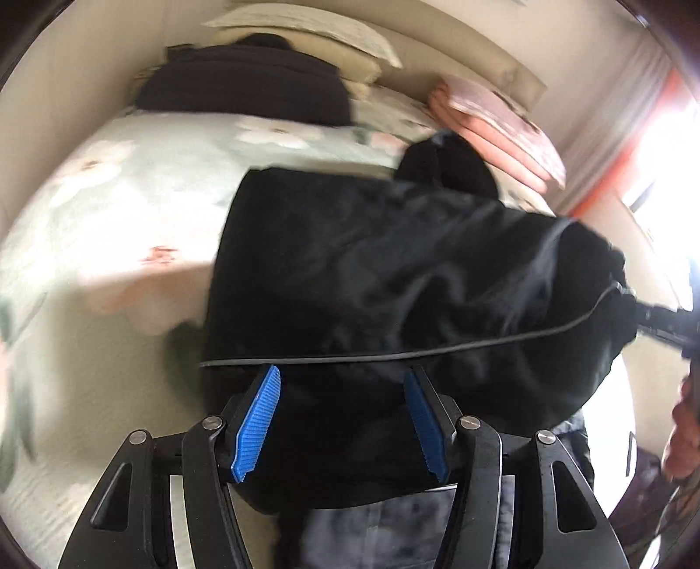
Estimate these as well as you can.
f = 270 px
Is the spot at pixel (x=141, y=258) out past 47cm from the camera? no
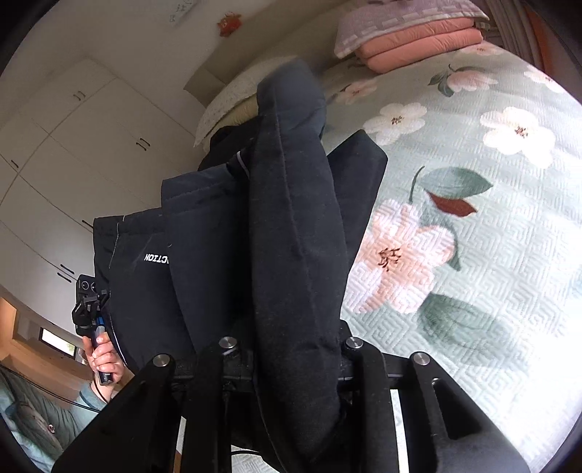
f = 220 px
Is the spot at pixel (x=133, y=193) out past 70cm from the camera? yes
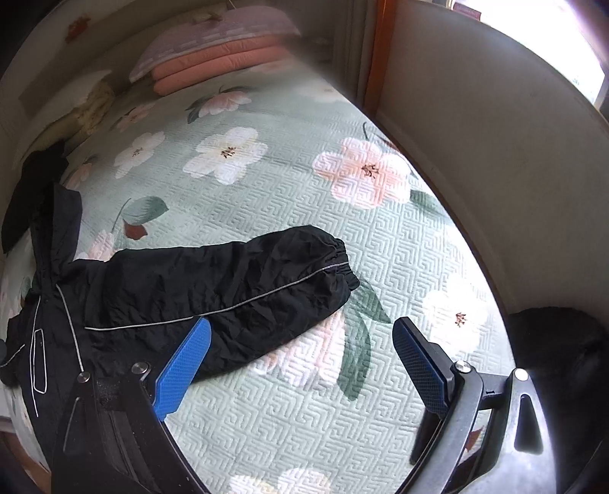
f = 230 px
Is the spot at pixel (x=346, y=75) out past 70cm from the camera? yes
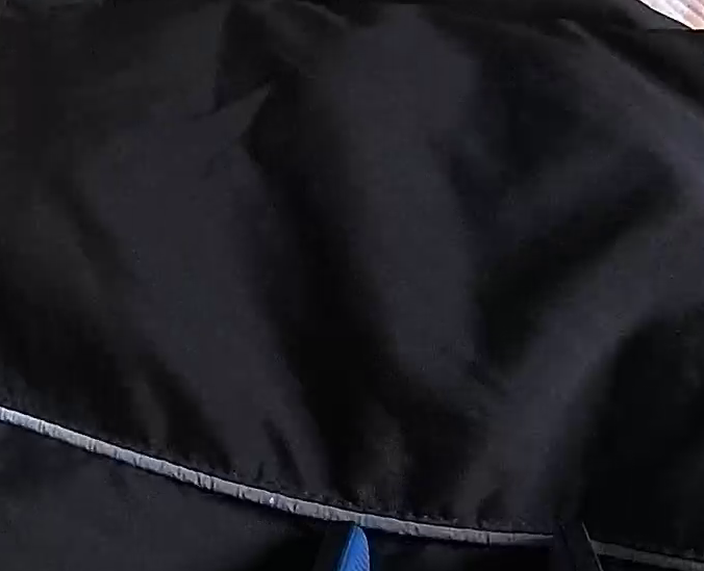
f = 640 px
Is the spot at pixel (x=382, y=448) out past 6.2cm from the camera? yes
